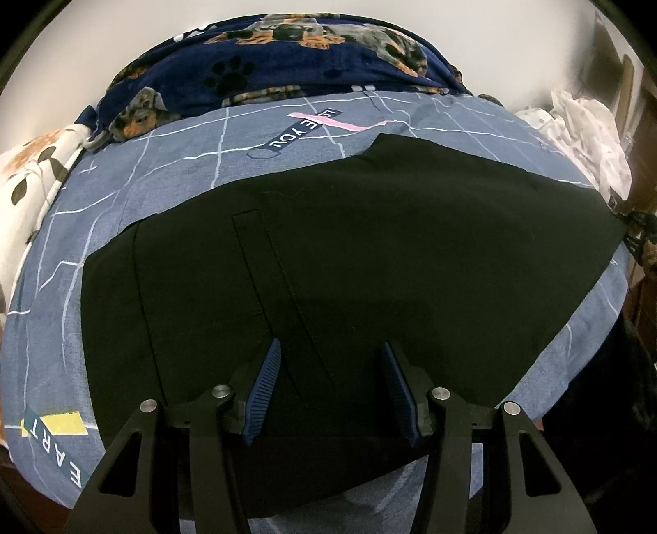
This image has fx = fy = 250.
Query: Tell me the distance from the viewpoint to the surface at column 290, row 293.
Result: Approximately 0.13 meters.
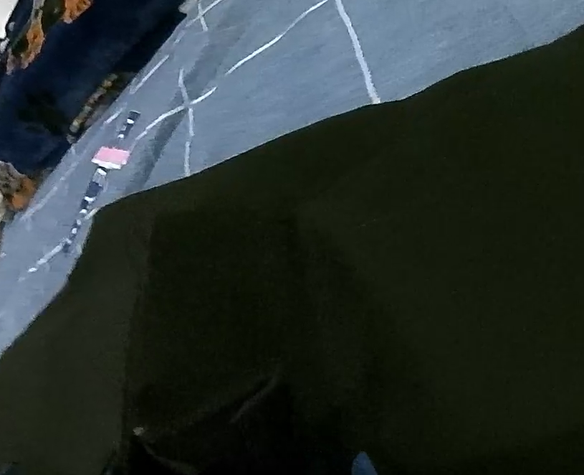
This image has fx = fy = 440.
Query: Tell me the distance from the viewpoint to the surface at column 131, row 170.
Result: Approximately 0.29 meters.
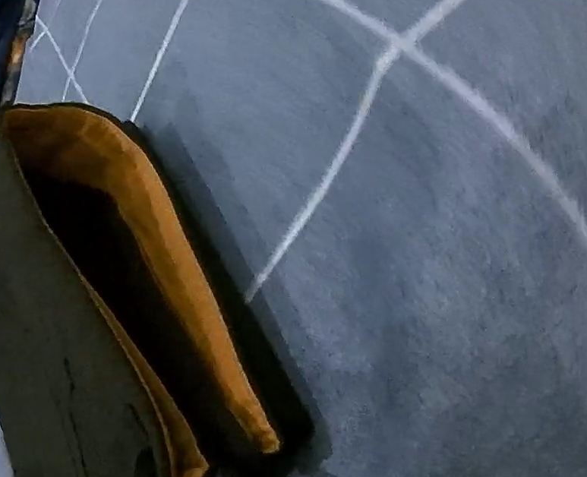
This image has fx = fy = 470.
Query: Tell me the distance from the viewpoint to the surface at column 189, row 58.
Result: Approximately 0.19 meters.
